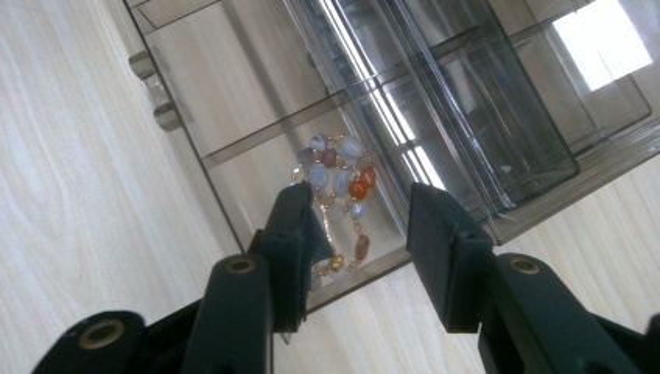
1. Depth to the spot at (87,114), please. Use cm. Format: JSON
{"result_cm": 21.6}
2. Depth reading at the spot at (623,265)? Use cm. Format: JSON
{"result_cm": 23.6}
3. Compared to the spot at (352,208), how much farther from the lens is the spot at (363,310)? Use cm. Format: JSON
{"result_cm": 7.1}
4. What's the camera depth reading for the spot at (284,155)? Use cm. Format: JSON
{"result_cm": 22.4}
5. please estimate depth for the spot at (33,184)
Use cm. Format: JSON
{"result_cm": 20.9}
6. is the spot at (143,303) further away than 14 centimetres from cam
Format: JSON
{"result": true}
